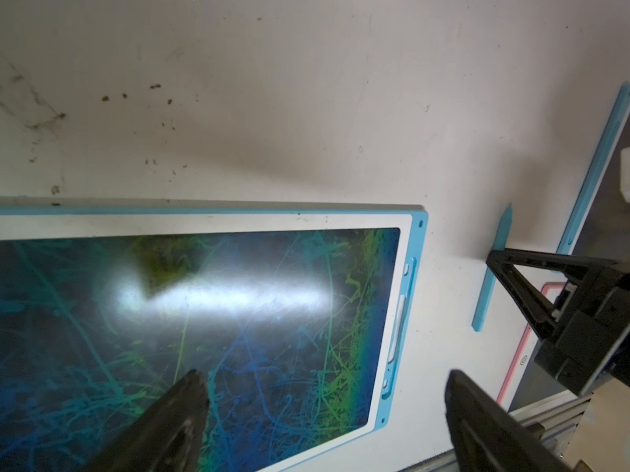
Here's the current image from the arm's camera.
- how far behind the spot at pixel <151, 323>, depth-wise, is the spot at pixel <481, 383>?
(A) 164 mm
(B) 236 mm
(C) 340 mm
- A
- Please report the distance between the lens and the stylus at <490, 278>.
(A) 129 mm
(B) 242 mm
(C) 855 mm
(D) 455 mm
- B
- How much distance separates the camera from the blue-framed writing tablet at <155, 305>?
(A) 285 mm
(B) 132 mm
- B
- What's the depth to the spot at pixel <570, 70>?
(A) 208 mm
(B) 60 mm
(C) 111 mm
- A
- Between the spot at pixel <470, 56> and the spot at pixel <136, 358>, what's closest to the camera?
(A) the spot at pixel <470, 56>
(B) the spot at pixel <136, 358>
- B
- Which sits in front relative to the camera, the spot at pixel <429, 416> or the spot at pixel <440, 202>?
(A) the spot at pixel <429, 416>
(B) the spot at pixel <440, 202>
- B
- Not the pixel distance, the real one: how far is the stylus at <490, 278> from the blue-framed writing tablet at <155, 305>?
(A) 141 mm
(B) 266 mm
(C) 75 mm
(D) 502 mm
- B
